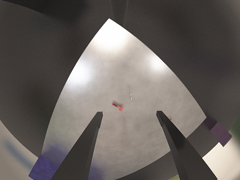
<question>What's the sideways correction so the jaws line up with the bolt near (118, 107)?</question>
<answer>Best guess: 2.3 cm to the left.</answer>
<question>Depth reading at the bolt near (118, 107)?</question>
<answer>Approximately 37.1 cm.</answer>
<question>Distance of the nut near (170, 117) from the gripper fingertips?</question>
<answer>My estimate: 35.5 cm.</answer>
